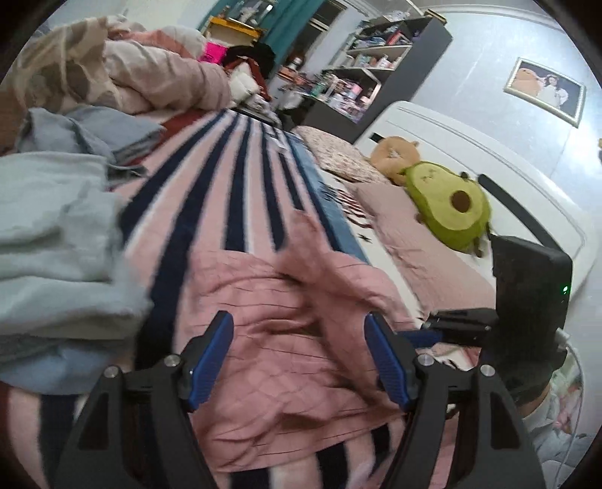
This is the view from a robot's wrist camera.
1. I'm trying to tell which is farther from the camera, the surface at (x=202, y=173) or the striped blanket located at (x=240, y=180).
the striped blanket located at (x=240, y=180)
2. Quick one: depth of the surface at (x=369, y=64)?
144.7 centimetres
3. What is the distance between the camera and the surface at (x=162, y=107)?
51.5 centimetres
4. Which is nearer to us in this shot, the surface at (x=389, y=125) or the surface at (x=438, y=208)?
the surface at (x=438, y=208)
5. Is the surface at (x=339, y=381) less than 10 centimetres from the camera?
no
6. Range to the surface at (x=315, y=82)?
219.6 centimetres
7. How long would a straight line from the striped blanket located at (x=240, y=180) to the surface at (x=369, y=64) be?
194.2 centimetres
